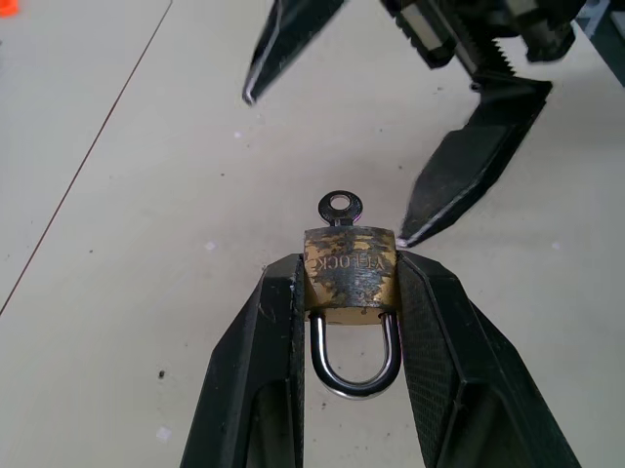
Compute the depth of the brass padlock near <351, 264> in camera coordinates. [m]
It's roughly 0.094 m from the lens.

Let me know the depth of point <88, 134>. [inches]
About 10.3 in from the camera.

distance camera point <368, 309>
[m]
Depth: 0.091 m.

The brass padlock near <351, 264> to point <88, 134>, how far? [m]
~0.245 m

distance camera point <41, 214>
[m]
It's roughly 0.221 m from the lens.

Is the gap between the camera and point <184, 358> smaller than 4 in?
no

